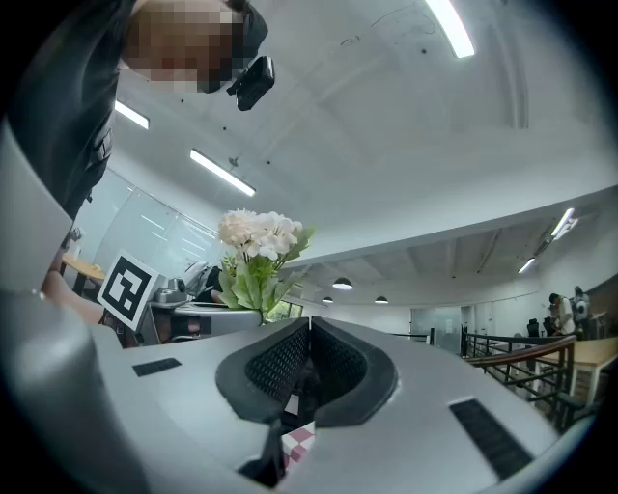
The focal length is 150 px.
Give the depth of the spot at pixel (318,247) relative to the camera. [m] 2.5
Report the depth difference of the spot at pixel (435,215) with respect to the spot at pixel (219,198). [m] -2.2
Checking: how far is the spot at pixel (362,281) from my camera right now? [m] 7.1
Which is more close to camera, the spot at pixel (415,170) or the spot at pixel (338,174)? spot at pixel (415,170)
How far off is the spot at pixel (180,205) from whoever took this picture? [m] 2.8
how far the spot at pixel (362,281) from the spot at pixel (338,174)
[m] 5.8
